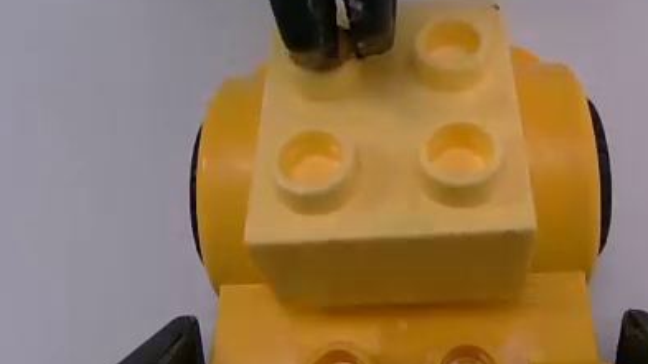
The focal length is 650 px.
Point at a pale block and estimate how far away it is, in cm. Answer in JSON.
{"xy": [393, 272], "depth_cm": 7.7}
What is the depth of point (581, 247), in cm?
8.8
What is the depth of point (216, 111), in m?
0.092
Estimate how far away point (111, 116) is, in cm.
13.4
